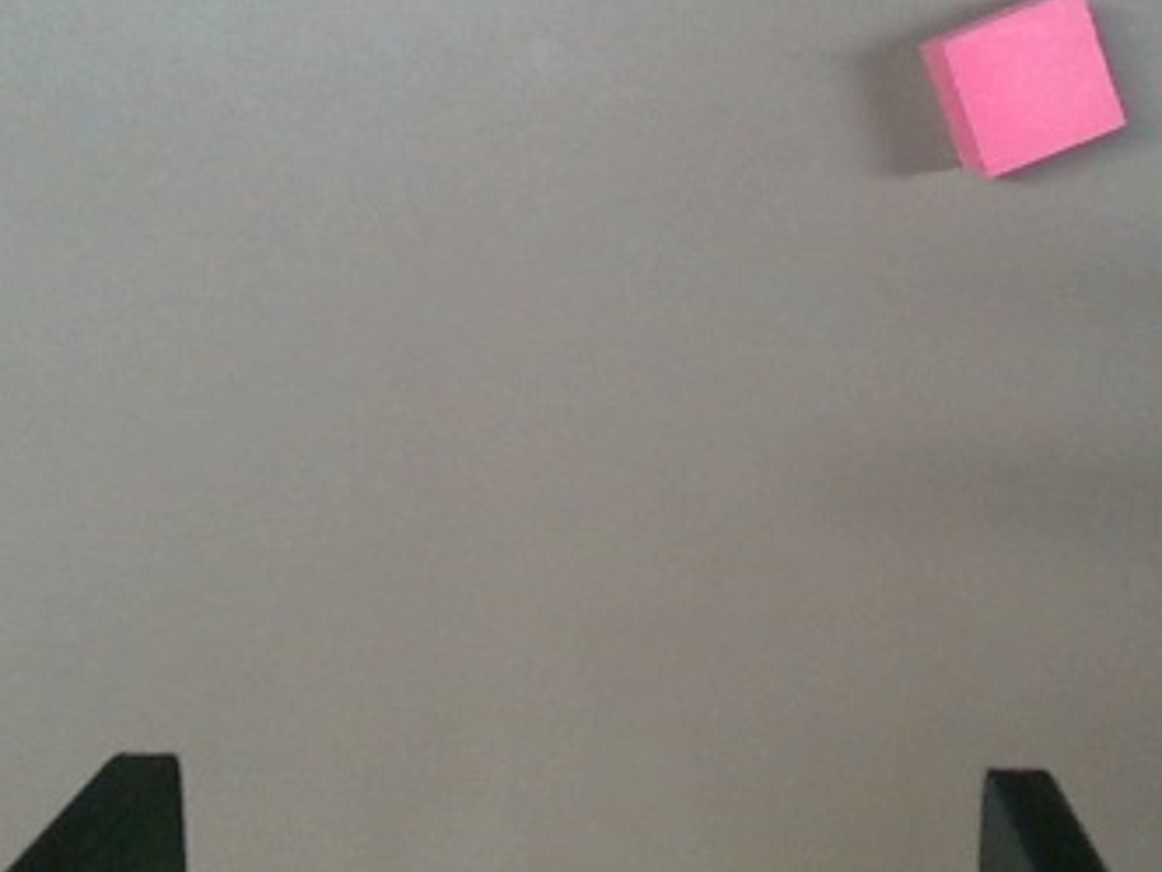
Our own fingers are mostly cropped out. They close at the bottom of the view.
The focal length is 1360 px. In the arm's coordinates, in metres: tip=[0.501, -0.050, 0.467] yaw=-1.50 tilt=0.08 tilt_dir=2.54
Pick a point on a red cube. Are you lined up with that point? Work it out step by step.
Red cube: at (1023, 82)
Where the gripper would land: (701, 306)
Offset right in the image ≈ 0.135 m
Offset up in the image ≈ 0.098 m
Image right, in the arm's axes = (cos(yaw), sin(yaw)) = (cos(-1.50), sin(-1.50)) = (0.071, -0.997)
Image up, in the arm's axes = (-sin(yaw), cos(yaw)) = (0.997, 0.071)
Move = offset right * image right + offset up * image up = 0.135 * (0.071, -0.997) + 0.098 * (0.997, 0.071) = (0.107, -0.128) m
Target = tip + move = (0.501, -0.050) + (0.107, -0.128) = (0.608, -0.178) m
Distance to move = sqrt(0.107^2 + (-0.128)^2) = 0.167 m
Lined up (within 0.02 m)? 0.167 >= 0.02, so no
